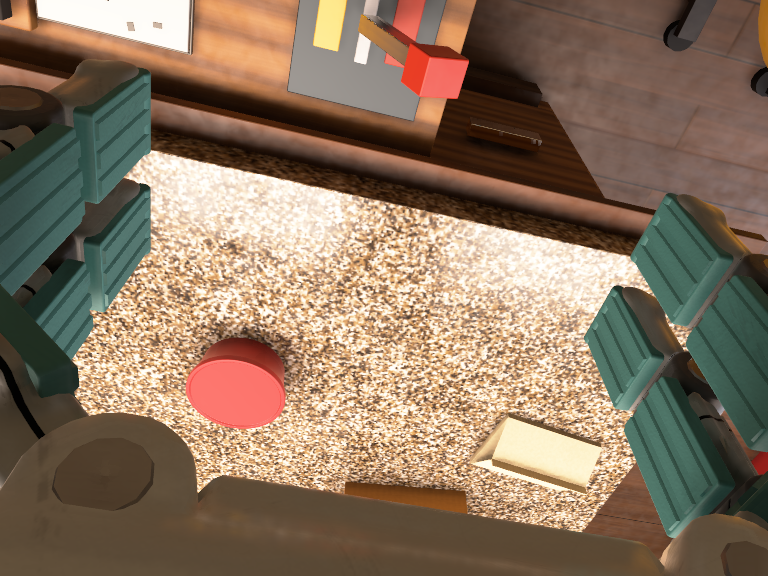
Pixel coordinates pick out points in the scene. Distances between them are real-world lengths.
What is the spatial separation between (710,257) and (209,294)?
2.537ft

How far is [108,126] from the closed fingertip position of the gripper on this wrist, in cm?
6.8

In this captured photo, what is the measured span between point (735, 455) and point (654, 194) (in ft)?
6.034

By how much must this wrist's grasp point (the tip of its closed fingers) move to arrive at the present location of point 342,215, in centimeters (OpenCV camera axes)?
(-5.6, -7.5, 60.1)

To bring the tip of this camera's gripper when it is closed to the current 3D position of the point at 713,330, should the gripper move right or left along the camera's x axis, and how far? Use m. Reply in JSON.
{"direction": "right", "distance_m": 0.061}

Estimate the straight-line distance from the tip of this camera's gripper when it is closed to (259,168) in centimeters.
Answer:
61.6

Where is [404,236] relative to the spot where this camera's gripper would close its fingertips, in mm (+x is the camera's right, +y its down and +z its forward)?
(23, -50, 617)

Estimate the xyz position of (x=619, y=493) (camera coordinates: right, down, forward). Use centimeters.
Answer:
(104.7, 91.3, 262.5)

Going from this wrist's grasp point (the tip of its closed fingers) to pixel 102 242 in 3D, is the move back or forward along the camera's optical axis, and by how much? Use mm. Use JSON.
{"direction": "back", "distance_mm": 26}

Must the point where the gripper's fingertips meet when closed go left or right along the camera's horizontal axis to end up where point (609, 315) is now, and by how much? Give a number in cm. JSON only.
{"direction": "right", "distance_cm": 5.6}

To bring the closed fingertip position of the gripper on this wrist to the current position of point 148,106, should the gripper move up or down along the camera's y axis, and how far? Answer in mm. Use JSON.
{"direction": "up", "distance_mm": 23}

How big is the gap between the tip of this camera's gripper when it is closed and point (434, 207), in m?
0.616

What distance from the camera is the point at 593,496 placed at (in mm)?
1076

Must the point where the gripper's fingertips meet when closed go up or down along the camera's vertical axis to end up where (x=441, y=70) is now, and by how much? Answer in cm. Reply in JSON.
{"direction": "up", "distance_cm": 19.4}

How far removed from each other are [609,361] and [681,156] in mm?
1783

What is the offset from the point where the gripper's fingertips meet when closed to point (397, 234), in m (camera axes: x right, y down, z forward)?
(0.014, -0.052, 0.615)

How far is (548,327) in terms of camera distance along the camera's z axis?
2.779ft

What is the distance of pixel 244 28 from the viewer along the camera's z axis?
725 millimetres

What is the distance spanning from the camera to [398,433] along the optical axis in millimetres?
989

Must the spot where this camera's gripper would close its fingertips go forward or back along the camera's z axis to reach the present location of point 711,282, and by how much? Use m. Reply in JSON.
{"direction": "back", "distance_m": 0.025}
